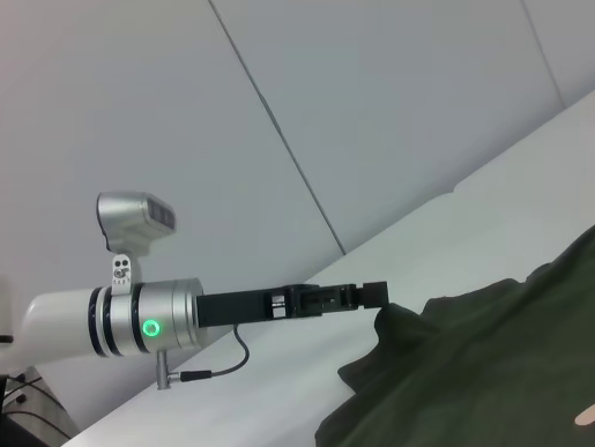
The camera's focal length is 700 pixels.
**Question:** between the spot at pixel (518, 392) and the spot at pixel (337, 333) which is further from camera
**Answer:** The spot at pixel (337, 333)

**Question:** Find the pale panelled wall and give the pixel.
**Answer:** (377, 76)

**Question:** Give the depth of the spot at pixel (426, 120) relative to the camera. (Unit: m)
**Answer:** About 0.949 m

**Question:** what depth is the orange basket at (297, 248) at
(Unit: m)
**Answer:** Orange basket not visible

